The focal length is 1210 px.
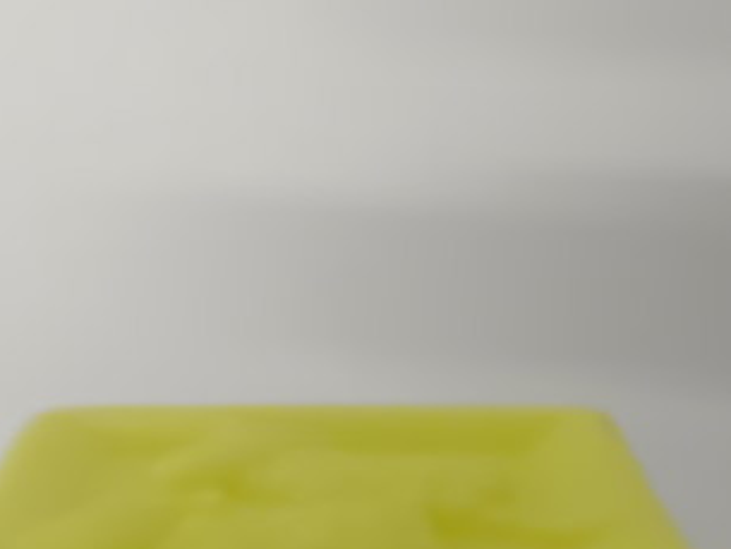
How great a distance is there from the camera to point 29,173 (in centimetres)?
32.0

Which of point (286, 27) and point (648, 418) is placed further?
point (648, 418)

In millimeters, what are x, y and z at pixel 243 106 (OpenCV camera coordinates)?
(-32, -43, 319)

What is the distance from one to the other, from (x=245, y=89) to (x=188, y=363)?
0.245ft

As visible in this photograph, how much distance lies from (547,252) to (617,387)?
0.043 m

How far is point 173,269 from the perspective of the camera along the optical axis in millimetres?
326

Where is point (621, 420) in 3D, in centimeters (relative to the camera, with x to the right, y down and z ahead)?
(7.1, 4.1, 33.7)

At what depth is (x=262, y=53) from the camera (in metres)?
0.317

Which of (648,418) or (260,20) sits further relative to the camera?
(648,418)

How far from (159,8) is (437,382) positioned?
0.400 ft

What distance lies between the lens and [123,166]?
12.64 inches

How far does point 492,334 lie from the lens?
0.332m

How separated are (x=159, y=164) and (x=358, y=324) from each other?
0.223ft

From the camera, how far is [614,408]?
0.336 m

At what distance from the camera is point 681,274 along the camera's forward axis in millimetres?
330

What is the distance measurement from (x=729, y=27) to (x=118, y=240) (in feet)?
0.545

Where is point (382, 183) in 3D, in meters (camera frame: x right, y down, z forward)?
(0.004, -0.024, 0.324)

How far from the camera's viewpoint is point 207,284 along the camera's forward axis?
32.7 cm

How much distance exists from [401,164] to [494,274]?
3.9 centimetres

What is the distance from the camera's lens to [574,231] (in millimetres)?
328
